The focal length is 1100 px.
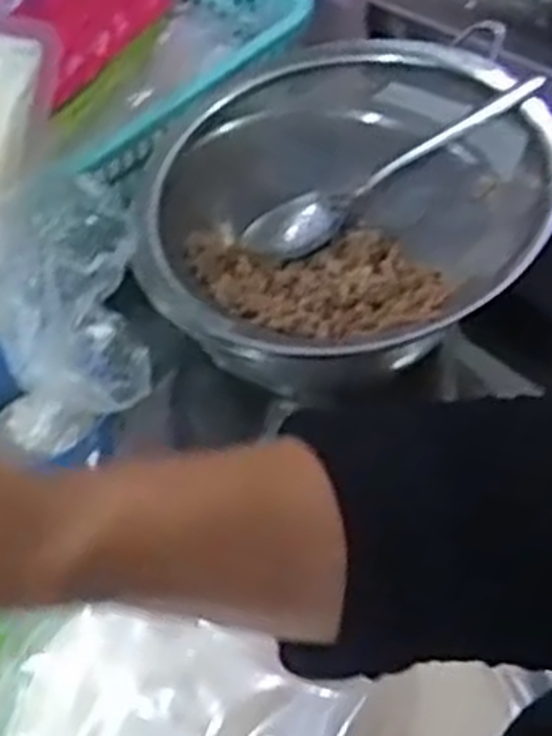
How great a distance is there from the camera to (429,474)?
0.379 meters

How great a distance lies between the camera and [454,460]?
37.9cm

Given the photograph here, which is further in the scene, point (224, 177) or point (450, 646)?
point (224, 177)

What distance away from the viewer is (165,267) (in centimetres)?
56.7

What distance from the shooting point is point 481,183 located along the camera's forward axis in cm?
60.3

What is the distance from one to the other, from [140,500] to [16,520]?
0.041 m

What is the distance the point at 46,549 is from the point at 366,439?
137mm

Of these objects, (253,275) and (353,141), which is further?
(353,141)

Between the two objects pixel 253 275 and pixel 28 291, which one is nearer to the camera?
pixel 28 291

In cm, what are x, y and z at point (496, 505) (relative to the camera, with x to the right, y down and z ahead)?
(7.7, 4.8, 38.6)

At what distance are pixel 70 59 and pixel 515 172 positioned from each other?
0.277m

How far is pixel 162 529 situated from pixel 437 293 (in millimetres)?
291

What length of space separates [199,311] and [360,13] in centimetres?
30.0

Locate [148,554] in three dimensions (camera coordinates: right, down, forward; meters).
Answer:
(-0.035, 0.050, 0.295)

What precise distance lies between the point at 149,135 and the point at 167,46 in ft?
0.266

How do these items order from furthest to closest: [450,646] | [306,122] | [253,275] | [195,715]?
1. [306,122]
2. [253,275]
3. [195,715]
4. [450,646]

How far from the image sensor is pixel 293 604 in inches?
13.13

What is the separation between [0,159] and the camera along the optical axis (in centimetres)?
52.1

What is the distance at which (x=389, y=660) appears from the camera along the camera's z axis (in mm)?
370

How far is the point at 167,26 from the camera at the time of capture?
0.676 m

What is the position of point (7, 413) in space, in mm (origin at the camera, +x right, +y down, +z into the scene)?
(-135, 23, 550)

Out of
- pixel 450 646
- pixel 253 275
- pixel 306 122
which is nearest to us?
pixel 450 646

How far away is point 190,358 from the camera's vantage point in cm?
60.6
